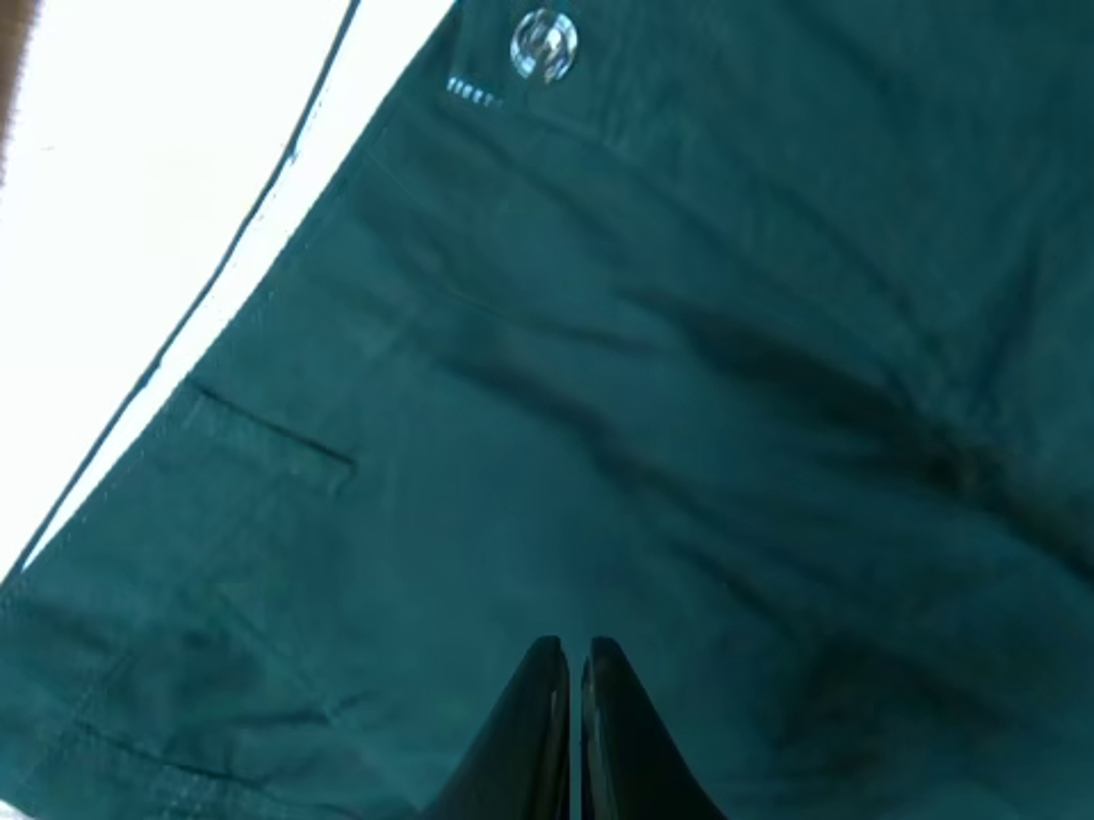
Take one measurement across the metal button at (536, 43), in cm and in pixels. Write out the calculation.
Physical size ~ 1.6 cm
Opposite edges: (511, 37), (575, 53)
Apparent size = sqrt((575 - 511)**2 + (53 - 37)**2) = 66 px
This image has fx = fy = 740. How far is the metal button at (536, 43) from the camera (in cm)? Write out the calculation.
Depth = focal length * physical size / apparent size = 740 * 1.6 / 66 = 17.9 cm
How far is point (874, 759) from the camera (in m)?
0.241
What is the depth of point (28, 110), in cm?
17.5
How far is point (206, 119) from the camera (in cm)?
18.1
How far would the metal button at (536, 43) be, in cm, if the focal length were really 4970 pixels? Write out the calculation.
Depth = focal length * physical size / apparent size = 4970 * 1.6 / 66 = 120.5 cm
